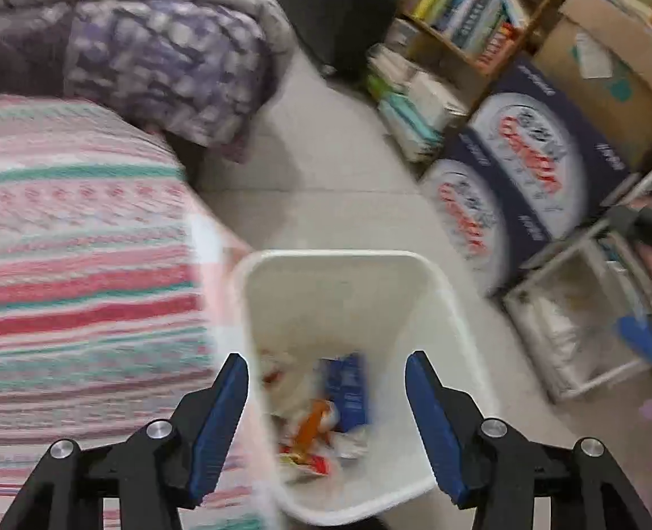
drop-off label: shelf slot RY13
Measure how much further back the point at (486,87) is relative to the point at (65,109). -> About 0.402 meters.
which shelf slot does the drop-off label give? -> shelf slot RY13
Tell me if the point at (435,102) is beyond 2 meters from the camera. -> No.
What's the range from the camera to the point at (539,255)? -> About 0.655 meters.
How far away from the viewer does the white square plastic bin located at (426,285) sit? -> About 0.373 meters.
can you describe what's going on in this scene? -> a black gripper with blue pads is held over a white bin with some wrappers and other small items inside. a striped pink and green cloth covers the surface on the left, and boxes and books are stacked on the right. the floor in between looks like pale tile.
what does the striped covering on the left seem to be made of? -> it looks like it's made of woven fabric.
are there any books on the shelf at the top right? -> yes, there are several books standing on the shelf.
